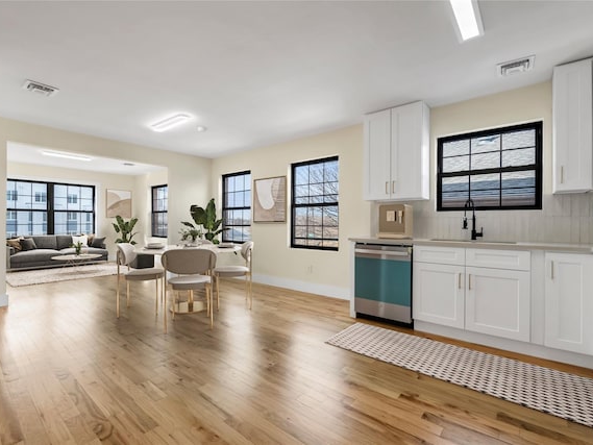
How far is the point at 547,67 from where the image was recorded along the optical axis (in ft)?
9.28

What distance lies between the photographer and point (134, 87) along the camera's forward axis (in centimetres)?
310

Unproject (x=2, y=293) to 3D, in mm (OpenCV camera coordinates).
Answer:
(-3907, 941, 3882)

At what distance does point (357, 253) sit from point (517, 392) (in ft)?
6.27

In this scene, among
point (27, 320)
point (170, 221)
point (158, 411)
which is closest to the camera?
point (158, 411)

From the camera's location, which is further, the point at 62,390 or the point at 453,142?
the point at 453,142

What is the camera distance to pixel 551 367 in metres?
2.51

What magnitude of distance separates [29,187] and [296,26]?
9.00 m

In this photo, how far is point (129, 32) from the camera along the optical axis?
2.22m

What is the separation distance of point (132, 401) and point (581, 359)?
337 cm

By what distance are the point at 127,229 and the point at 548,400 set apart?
9.25m

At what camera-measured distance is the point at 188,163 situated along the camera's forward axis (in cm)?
622

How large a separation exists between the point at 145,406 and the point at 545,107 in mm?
4262

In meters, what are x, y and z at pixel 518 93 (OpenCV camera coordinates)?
(2.30, -1.34, 3.24)

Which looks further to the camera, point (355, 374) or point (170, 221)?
point (170, 221)

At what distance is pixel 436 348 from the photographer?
2822mm

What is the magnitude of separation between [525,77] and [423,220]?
1.72 metres

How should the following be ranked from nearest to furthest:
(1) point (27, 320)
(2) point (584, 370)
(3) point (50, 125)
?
(2) point (584, 370), (1) point (27, 320), (3) point (50, 125)

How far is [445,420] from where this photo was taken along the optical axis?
1796 mm

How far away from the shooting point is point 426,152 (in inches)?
145

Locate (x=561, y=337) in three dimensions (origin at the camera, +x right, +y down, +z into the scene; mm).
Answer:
(2150, 934, 2554)

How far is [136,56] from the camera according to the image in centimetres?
254

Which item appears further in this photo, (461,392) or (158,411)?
(461,392)
